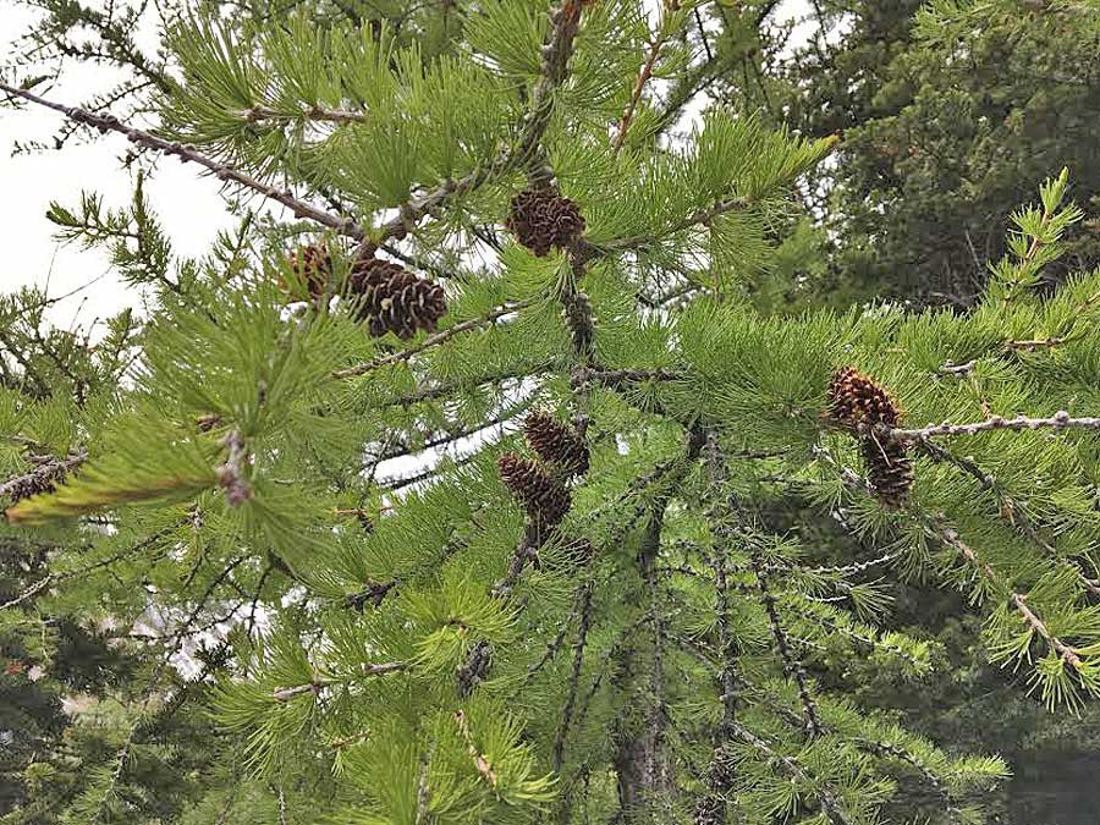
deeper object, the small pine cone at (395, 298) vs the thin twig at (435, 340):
the thin twig
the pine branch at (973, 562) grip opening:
0.4 cm
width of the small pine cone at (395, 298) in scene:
2.2 cm
